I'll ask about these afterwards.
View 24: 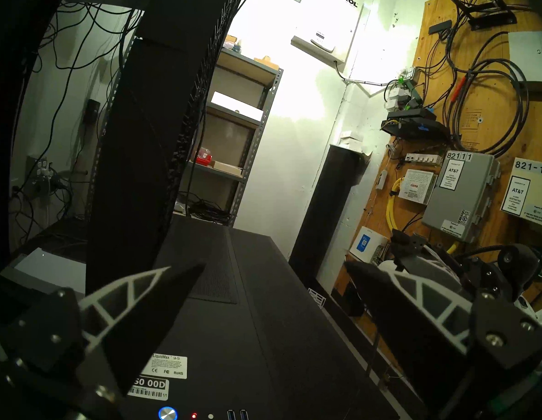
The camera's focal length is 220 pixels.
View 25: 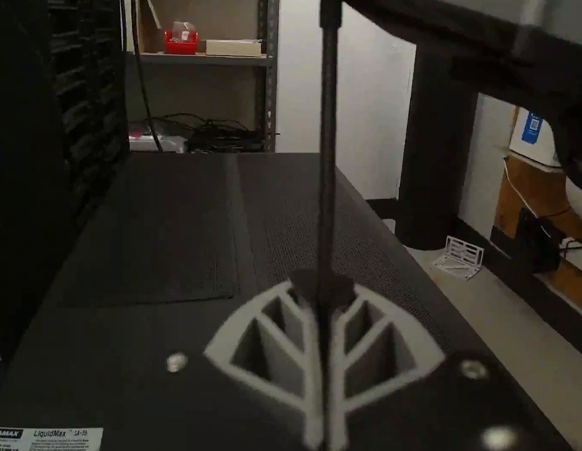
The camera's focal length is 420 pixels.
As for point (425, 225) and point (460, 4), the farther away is point (425, 225).
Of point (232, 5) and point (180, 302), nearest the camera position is point (180, 302).
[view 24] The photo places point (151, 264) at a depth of 19 inches.
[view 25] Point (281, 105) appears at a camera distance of 68 inches.
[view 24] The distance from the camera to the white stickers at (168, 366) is 9 inches.
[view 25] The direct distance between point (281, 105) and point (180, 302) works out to 59 inches.
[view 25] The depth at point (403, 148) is 75 inches.
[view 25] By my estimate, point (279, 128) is 69 inches from the camera.
